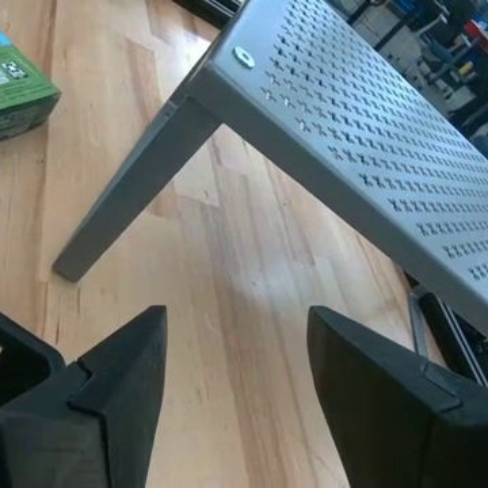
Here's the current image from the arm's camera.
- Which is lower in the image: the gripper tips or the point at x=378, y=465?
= the point at x=378, y=465
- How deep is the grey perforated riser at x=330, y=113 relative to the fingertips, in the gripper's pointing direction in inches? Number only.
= 3.7
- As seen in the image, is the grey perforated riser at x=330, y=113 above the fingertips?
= yes
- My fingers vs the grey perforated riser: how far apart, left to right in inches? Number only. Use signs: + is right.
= +1.6
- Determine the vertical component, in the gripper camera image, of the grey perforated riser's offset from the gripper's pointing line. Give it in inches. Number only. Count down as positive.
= -1.7
